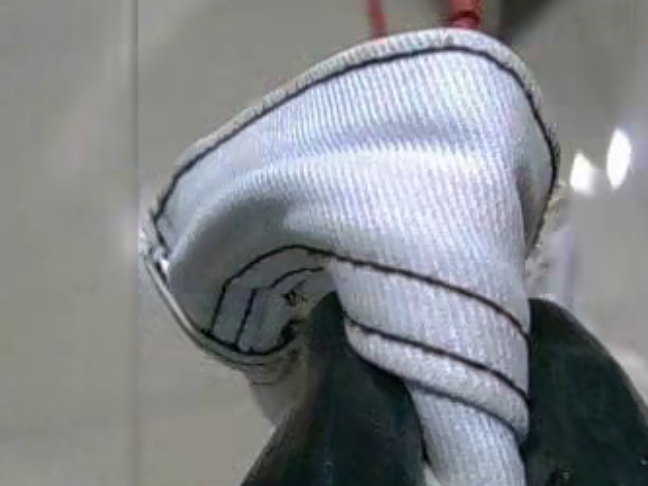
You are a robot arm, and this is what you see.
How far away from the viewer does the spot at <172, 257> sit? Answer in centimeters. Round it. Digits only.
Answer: 11
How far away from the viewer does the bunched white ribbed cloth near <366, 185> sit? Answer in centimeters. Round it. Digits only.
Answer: 7
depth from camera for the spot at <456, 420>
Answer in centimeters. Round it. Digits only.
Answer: 6
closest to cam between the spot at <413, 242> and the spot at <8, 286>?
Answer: spot at <413, 242>
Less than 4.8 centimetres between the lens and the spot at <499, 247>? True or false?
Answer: False
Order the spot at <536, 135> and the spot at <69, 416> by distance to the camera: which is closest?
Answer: spot at <536, 135>
